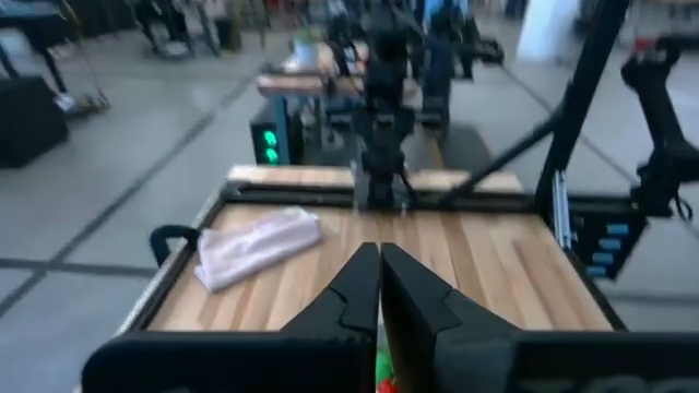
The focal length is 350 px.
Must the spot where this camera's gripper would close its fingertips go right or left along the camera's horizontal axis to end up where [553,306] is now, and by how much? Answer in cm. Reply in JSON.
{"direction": "right", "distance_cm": 32.5}

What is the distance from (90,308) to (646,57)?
7.363ft

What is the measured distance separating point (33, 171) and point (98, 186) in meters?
0.67

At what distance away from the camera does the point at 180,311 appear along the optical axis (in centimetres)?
57.6

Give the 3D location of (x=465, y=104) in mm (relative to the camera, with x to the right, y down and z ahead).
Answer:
(1250, -1053, 3886)

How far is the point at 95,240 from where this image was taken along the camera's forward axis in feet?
6.74

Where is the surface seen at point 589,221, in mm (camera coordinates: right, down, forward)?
(529, 48, 783)

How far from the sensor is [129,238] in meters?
2.08

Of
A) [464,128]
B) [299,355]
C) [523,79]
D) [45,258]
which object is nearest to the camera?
[299,355]

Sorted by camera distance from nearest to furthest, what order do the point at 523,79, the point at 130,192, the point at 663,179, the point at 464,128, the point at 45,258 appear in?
the point at 663,179, the point at 45,258, the point at 130,192, the point at 464,128, the point at 523,79

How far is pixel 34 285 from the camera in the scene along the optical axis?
5.785 feet

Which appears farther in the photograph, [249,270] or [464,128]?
[464,128]

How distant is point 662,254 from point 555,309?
1.98 meters

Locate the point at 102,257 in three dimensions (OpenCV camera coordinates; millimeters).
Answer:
(-1388, 318, 1942)

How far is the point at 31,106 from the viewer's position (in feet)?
9.19

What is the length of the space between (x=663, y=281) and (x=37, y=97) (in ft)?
14.70

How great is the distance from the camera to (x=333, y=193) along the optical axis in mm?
848

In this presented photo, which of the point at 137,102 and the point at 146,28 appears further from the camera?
the point at 146,28

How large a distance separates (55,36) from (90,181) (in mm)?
1831

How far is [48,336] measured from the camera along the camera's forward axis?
1522mm

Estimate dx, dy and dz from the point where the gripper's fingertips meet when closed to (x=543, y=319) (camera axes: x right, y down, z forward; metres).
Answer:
(0.297, 0.173, 0.455)

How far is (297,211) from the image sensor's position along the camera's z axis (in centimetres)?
76.8

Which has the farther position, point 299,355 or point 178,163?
point 178,163

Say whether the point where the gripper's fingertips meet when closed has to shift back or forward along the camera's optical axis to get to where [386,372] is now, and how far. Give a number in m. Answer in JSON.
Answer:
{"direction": "forward", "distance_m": 0.379}

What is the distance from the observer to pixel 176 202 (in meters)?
2.38

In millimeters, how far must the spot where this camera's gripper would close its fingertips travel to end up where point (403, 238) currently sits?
630

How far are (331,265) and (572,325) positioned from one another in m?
0.41
